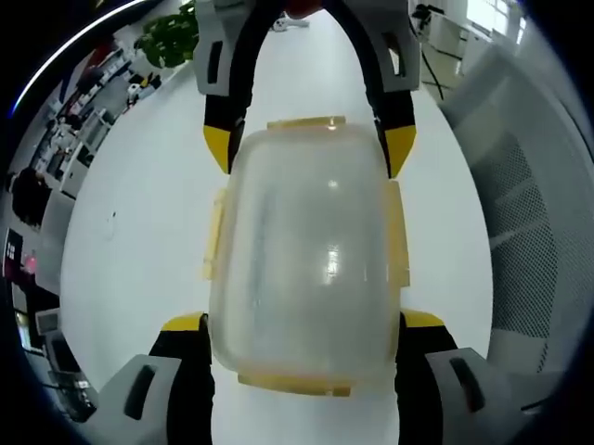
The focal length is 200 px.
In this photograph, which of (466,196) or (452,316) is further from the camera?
(466,196)

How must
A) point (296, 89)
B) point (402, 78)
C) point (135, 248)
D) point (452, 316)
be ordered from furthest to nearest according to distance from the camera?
1. point (296, 89)
2. point (135, 248)
3. point (452, 316)
4. point (402, 78)

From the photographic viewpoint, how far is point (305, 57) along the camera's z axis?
0.316 metres

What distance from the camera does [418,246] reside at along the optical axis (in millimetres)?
161

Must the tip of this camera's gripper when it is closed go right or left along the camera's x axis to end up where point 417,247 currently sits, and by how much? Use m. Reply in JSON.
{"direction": "right", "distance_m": 0.110}

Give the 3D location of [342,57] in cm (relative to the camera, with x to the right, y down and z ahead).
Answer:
(8.6, -34.8, 29.8)

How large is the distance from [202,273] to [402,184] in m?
0.230

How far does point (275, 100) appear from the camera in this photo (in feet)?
0.867

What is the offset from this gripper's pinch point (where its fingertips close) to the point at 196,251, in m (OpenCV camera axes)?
(-0.115, -0.019, 0.071)

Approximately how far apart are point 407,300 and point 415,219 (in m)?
0.078

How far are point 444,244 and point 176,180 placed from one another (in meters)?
0.343

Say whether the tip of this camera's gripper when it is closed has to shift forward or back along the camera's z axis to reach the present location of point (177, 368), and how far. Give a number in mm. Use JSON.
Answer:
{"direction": "back", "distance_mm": 77}

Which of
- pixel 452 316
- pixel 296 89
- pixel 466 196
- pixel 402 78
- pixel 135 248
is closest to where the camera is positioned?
pixel 402 78

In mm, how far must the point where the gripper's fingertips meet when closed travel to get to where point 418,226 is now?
131

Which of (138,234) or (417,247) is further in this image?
(138,234)

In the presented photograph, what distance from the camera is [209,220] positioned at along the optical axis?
206 mm

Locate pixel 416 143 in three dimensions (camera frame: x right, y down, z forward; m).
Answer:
(0.140, -0.099, 0.199)

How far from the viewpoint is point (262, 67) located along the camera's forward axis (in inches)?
12.88

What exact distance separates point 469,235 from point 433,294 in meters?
0.076

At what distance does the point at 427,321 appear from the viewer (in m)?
0.076

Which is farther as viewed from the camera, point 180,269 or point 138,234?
point 138,234

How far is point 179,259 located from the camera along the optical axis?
0.644 ft

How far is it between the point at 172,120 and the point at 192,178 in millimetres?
230

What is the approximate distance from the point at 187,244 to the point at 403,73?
250 millimetres

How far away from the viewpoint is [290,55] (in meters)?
0.334

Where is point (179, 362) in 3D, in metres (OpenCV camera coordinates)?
(-0.048, 0.055, 0.052)

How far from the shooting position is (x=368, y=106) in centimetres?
23.1
